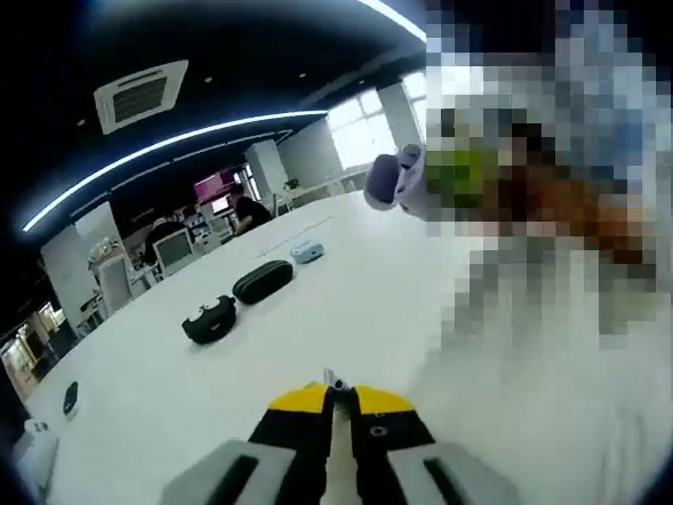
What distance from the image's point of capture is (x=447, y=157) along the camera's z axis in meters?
0.11

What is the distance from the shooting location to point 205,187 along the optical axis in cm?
283.7

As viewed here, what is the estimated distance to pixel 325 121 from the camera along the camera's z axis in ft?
16.81

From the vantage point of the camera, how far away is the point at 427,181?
0.12 metres

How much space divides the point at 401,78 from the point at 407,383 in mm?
5220

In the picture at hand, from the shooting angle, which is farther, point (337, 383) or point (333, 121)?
point (333, 121)

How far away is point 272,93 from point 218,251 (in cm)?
361.6

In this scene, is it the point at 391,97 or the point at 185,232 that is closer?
the point at 185,232

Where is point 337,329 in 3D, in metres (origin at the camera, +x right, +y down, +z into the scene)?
(0.001, 0.063, 0.191)

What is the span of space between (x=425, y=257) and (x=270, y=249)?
1.290 feet

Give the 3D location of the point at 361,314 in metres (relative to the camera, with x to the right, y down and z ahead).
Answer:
(0.021, 0.053, 0.199)

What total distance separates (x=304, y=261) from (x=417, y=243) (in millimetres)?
174

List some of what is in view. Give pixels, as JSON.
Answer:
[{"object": "earbud", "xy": [335, 381]}]

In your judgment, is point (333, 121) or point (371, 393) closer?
point (371, 393)

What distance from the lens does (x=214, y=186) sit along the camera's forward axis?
287.6 centimetres

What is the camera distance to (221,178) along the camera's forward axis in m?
2.90

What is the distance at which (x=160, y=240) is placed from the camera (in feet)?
6.49

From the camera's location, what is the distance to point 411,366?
0.13 metres
